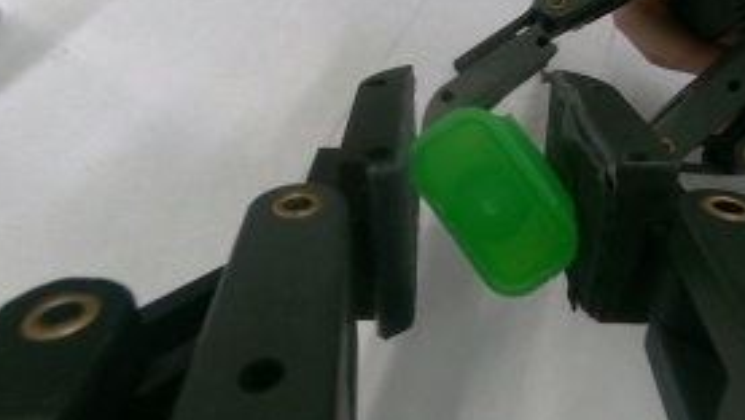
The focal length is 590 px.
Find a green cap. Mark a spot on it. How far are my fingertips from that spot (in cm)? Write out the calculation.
Where the fingertips would meet: at (467, 150), depth: about 10.8 cm
Green cap: at (485, 181), depth: about 9.4 cm
Forward = object depth - fingertip depth = 9.4 - 10.8 = -1.4 cm
Right of the fingertips: about 0.2 cm
Down from the fingertips: about 0.6 cm
Distance = sqrt(forward^2 + right^2 + down^2) = sqrt((-1.4)^2 + 0.2^2 + 0.6^2) = 1.5 cm
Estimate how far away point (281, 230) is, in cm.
7.3
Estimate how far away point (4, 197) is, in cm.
15.8
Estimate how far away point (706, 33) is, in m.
0.201
